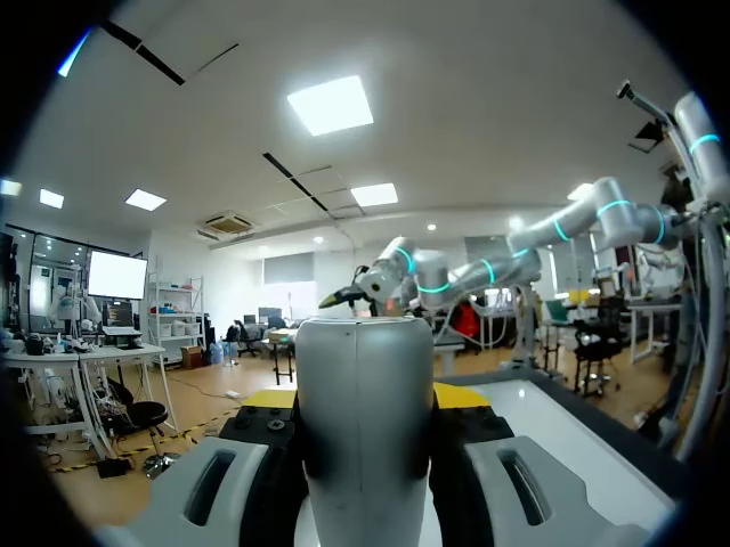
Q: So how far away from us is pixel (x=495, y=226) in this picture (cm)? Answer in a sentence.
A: Looking through the camera, pixel (x=495, y=226) is about 444.1 centimetres away.
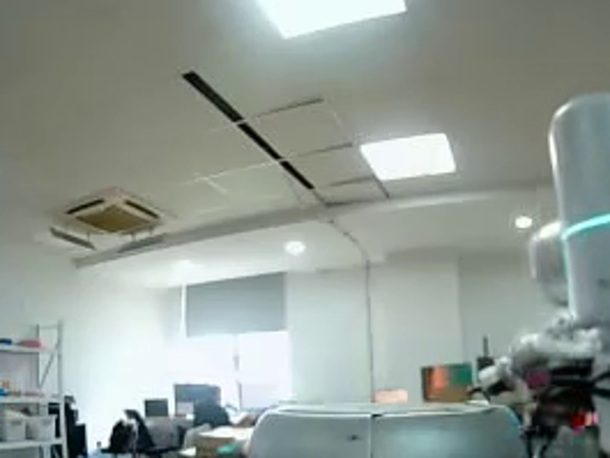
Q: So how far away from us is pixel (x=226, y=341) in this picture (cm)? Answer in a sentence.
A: Looking through the camera, pixel (x=226, y=341) is about 531.9 centimetres away.
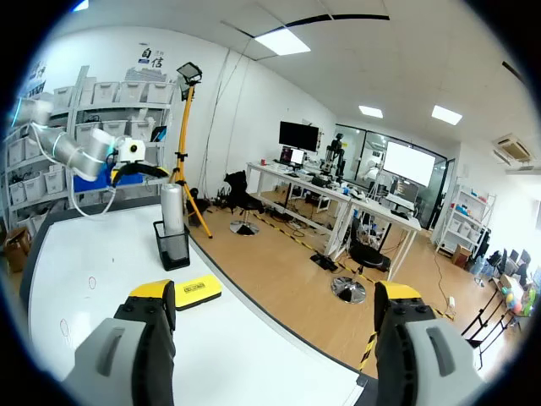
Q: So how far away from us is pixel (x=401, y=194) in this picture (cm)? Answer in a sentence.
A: Looking through the camera, pixel (x=401, y=194) is about 169.2 centimetres away.
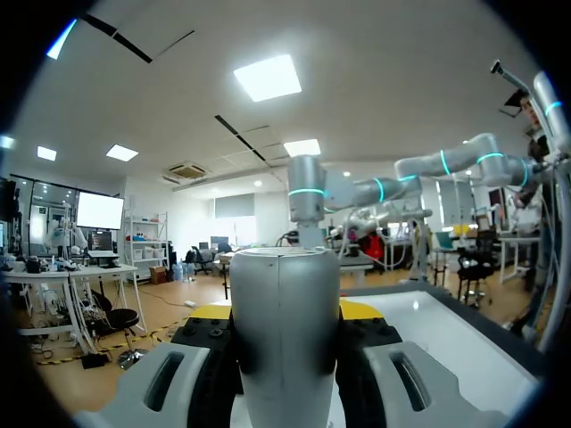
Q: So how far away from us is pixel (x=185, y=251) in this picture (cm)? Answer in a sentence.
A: Looking through the camera, pixel (x=185, y=251) is about 483.9 centimetres away.
